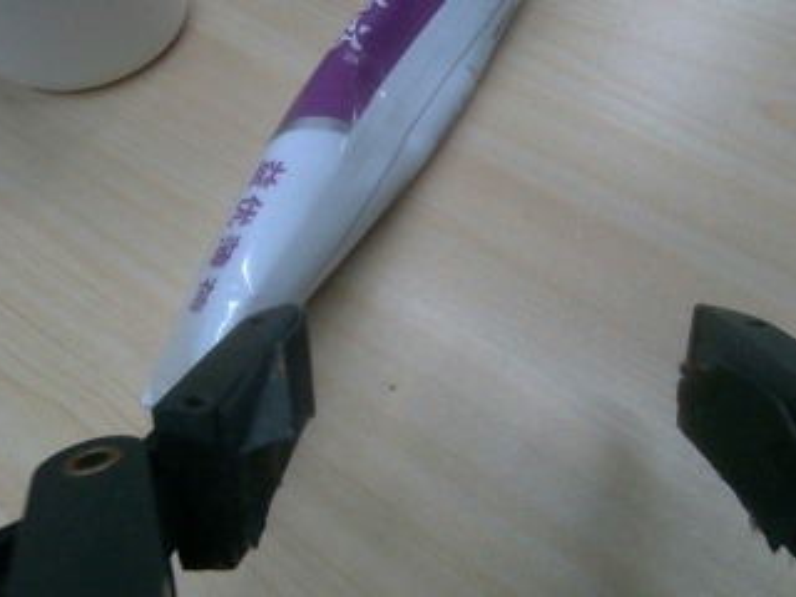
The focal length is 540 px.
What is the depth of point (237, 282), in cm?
10.7
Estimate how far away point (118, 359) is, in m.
0.135
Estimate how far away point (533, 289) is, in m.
0.141
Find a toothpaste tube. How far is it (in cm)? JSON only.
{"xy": [391, 83], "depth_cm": 14.1}
